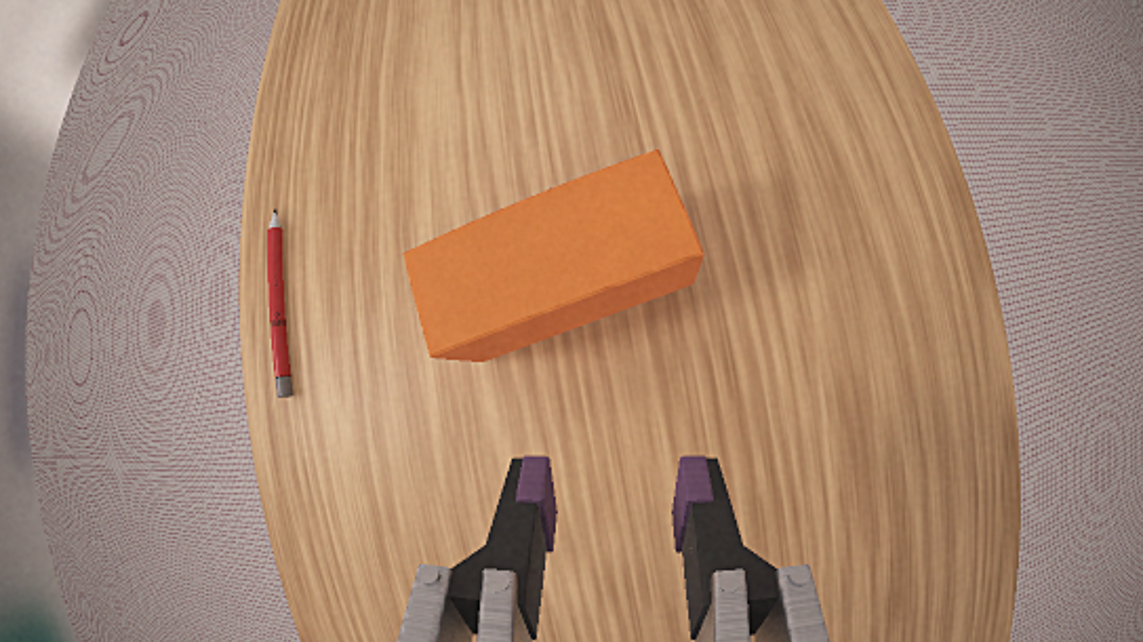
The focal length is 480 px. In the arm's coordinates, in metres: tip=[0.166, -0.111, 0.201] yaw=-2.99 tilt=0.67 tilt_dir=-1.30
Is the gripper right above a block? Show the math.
Block: at (554, 262)
Where the gripper would land if lowered straight down: (636, 433)
Gap right in the image ≈ -0.029 m
Gap up in the image ≈ 0.075 m
Image right, in the arm's axes = (cos(yaw), sin(yaw)) = (cos(-2.99), sin(-2.99)) = (-0.989, -0.151)
Image up, in the arm's axes = (-sin(yaw), cos(yaw)) = (0.151, -0.989)
Move = gap right × image right + gap up × image up = -0.029 × (-0.989, -0.151) + 0.075 × (0.151, -0.989) = (0.040, -0.070) m
New position = tip + move = (0.166, -0.111) + (0.040, -0.070) = (0.206, -0.181) m
Distance to move = √(0.040² + (-0.070)²) = 0.081 m
Lined up (within 0.02 m)? 0.081 ≥ 0.02, so no
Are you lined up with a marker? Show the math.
Marker: at (278, 310)
Where the gripper would land if lowered straight down: (636, 433)
Gap right in the image ≈ -0.231 m
Gap up in the image ≈ 0.068 m
Image right, in the arm's axes = (cos(yaw), sin(yaw)) = (cos(-2.99), sin(-2.99)) = (-0.989, -0.151)
Image up, in the arm's axes = (-sin(yaw), cos(yaw)) = (0.151, -0.989)
Move = gap right × image right + gap up × image up = -0.231 × (-0.989, -0.151) + 0.068 × (0.151, -0.989) = (0.239, -0.032) m
New position = tip + move = (0.166, -0.111) + (0.239, -0.032) = (0.405, -0.143) m
Distance to move = √(0.239² + (-0.032)²) = 0.241 m
Lined up (within 0.02 m)? 0.241 ≥ 0.02, so no
